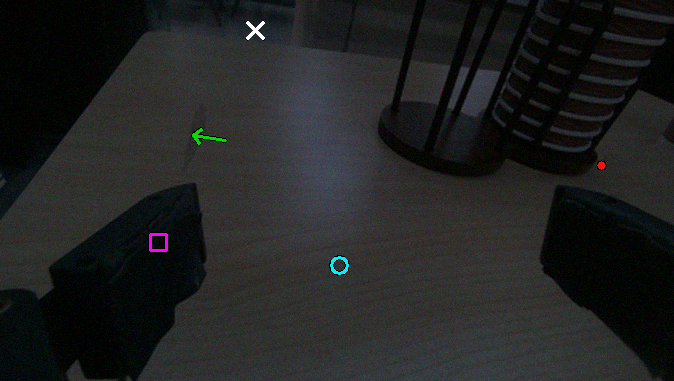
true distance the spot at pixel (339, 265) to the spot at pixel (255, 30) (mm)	3027
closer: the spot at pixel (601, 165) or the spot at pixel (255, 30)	spot at pixel (601, 165)
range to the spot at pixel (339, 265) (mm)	167
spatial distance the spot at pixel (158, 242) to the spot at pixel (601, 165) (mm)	378
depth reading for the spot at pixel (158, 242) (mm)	66
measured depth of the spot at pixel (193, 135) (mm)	238
